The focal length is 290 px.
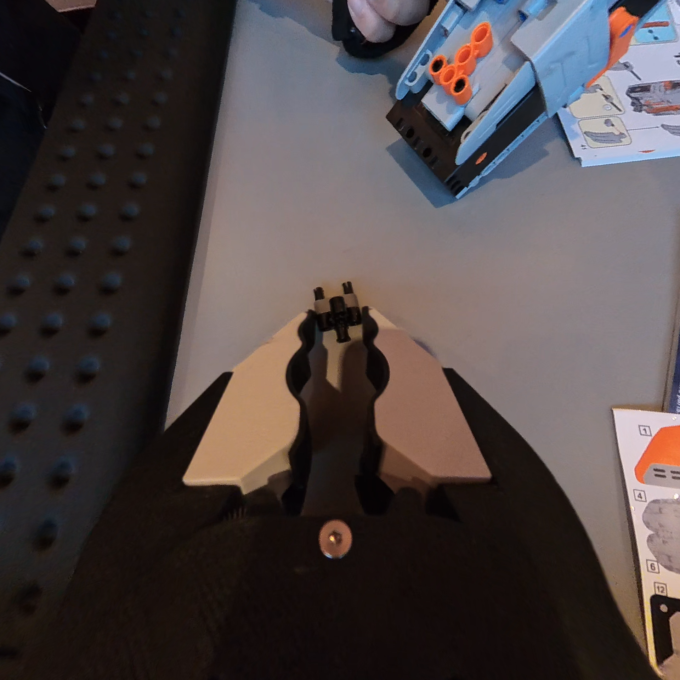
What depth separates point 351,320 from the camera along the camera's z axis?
0.146 meters

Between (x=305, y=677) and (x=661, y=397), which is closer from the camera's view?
(x=305, y=677)

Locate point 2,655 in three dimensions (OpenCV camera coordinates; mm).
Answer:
(-119, 112, 101)

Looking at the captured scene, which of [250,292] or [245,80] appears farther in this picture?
[245,80]

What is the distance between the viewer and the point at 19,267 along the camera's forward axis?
14.7 cm

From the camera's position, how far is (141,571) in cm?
4.9

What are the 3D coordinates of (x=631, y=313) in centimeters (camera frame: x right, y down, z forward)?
(15.2, -1.4, 14.9)

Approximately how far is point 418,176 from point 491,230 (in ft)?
0.186

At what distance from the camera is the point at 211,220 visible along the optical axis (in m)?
0.176

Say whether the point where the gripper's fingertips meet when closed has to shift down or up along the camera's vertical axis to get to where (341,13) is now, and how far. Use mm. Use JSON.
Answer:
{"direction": "up", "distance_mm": 196}

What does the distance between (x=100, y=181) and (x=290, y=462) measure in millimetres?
194

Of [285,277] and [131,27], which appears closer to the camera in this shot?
[285,277]

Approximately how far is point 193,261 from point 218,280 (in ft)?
0.067

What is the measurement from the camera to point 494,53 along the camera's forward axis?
122mm

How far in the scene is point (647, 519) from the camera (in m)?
0.121

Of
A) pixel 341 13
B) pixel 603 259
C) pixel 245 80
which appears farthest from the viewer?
pixel 245 80

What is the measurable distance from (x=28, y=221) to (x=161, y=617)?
0.689 ft

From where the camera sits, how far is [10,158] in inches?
7.72

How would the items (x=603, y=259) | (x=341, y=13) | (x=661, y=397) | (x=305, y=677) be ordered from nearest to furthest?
(x=305, y=677)
(x=661, y=397)
(x=603, y=259)
(x=341, y=13)

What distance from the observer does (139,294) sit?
142mm

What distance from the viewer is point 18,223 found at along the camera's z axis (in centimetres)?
15.4

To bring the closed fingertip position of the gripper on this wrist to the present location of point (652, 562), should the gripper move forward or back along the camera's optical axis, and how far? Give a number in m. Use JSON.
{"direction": "back", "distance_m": 0.036}

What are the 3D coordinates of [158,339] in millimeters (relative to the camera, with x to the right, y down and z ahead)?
(-90, 0, 142)

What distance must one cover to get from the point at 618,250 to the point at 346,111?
0.621 feet

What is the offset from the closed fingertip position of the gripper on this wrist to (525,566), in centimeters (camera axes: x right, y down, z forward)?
(3.4, 5.3, -10.3)

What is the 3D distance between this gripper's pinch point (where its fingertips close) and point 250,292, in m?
0.052

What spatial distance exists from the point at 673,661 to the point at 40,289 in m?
0.315
